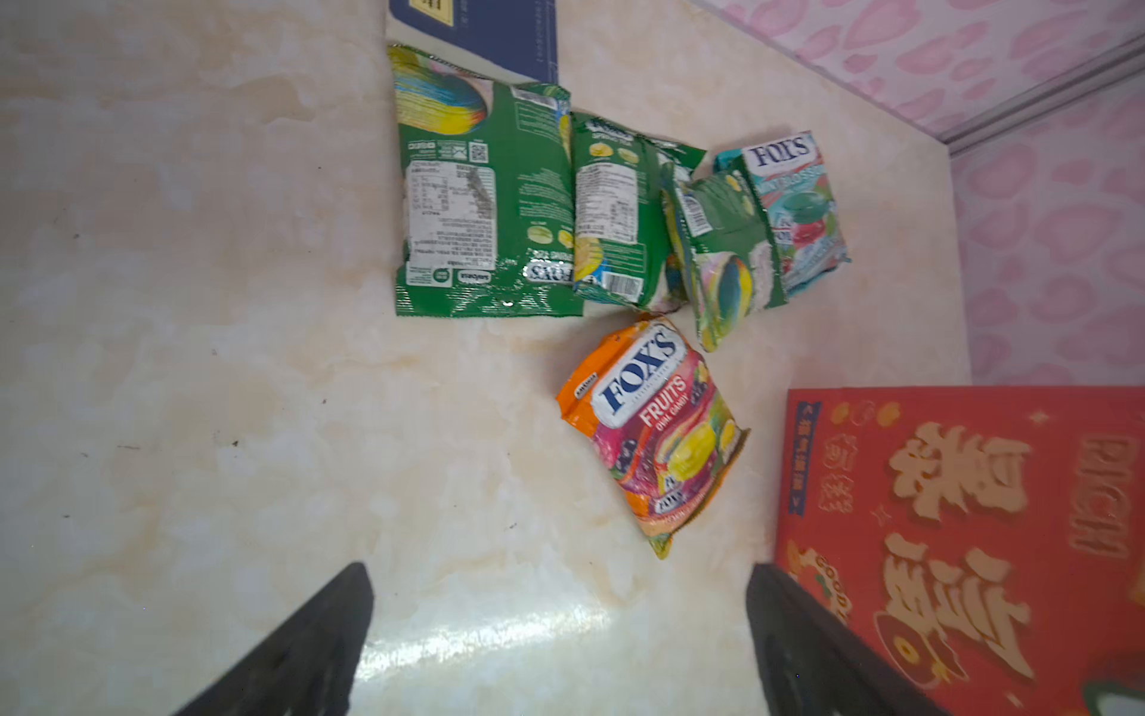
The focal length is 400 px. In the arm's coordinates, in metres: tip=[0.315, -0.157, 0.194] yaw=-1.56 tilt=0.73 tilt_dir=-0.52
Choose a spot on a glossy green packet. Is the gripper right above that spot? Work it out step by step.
Glossy green packet: at (717, 225)
Where the gripper would land: (434, 482)
Gap right in the image ~ 0.193 m
Gap up in the image ~ 0.176 m
Image right, in the arm's axes = (cos(yaw), sin(yaw)) = (cos(-1.56), sin(-1.56)) = (0.011, -1.000)
Image up, in the arm's axes = (-sin(yaw), cos(yaw)) = (1.000, 0.011)
Move = gap right * image right + gap up * image up = 0.193 * (0.011, -1.000) + 0.176 * (1.000, 0.011) = (0.178, -0.191) m
New position = tip + move = (0.315, -0.157) + (0.178, -0.191) = (0.493, -0.348) m
Distance to move = sqrt(0.178**2 + (-0.191)**2) = 0.261 m
Lined up (within 0.02 m)? 0.261 >= 0.02, so no
